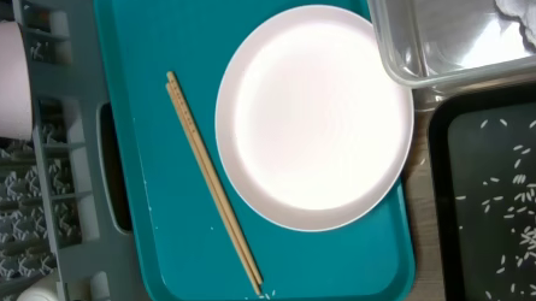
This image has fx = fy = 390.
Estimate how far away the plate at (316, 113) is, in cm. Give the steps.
Actual span ~ 18.9 cm
Opposite edges: (257, 29), (365, 213)
Apparent span = sqrt((365 - 257)**2 + (213 - 29)**2) = 213 px
Distance from the camera = focal length * actual span / apparent span = 390 * 18.9 / 213 = 34.6 cm
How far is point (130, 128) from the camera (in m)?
0.45
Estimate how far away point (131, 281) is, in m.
0.44
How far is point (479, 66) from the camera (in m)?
0.28
